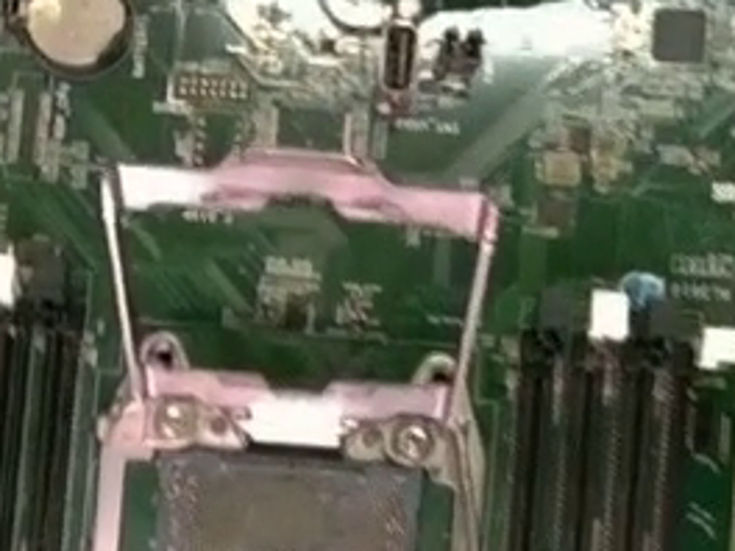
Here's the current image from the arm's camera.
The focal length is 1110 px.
Point (79, 62) — depth? Measure in centimetres.
Estimated at 22.0 cm.
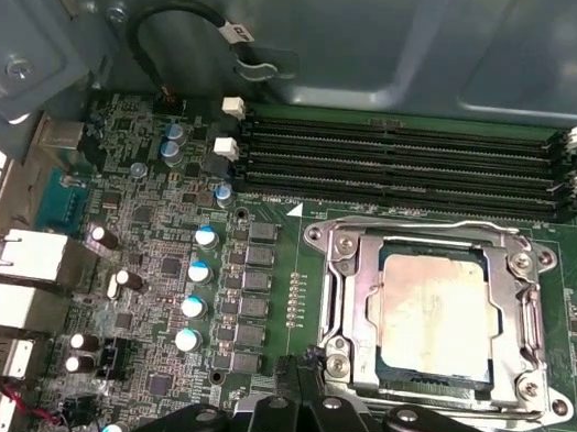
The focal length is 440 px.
The green motherboard located at (272, 265) — depth? Measure in centimetres.
Estimated at 18.2 cm.
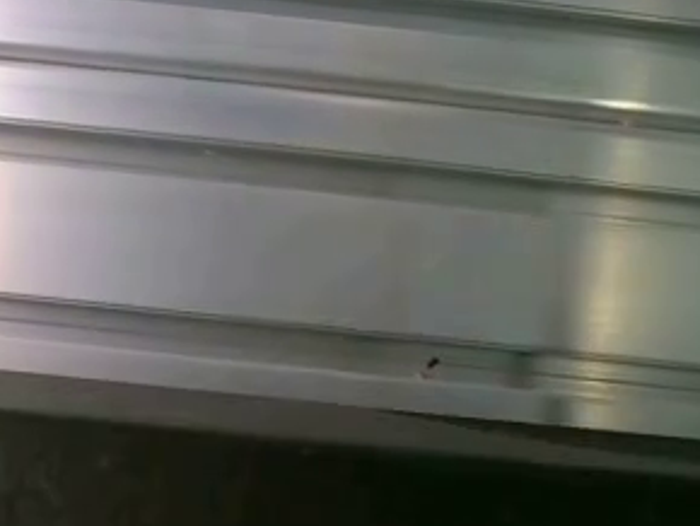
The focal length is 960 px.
Point (696, 206) — depth? Measure in centimetres.
Estimated at 23.7 cm.
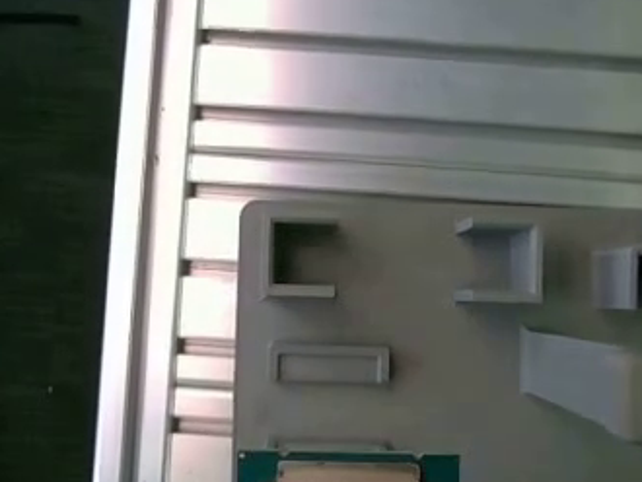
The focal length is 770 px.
The grey plastic tray located at (438, 366) — depth? Measure in centimetres.
Estimated at 38.2 cm.
